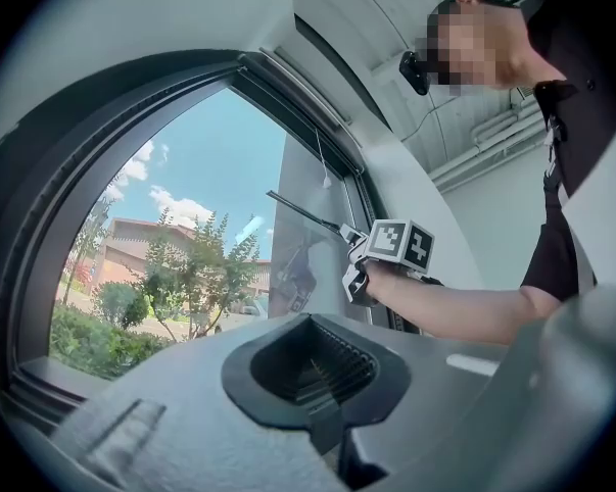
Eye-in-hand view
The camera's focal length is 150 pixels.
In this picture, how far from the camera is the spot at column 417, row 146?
Somewhere near 1381 mm.
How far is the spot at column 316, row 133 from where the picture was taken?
489 mm, roughly.
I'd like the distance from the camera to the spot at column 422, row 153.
1462 mm, roughly.
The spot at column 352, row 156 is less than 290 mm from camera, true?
no
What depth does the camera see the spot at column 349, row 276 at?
The spot at column 349, row 276 sits about 288 mm away.
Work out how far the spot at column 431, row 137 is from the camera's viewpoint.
It's about 1272 mm away.
